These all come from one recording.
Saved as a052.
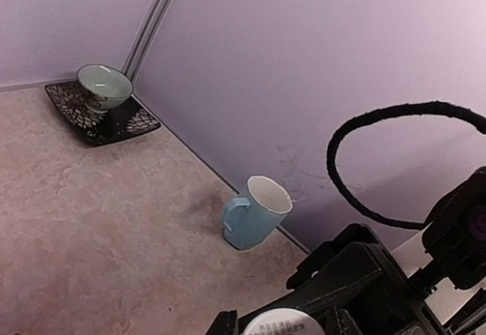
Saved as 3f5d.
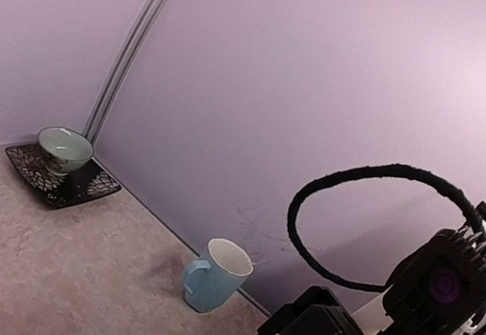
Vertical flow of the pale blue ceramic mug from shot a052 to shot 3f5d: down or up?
down
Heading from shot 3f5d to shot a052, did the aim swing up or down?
down
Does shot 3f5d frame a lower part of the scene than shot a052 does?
no
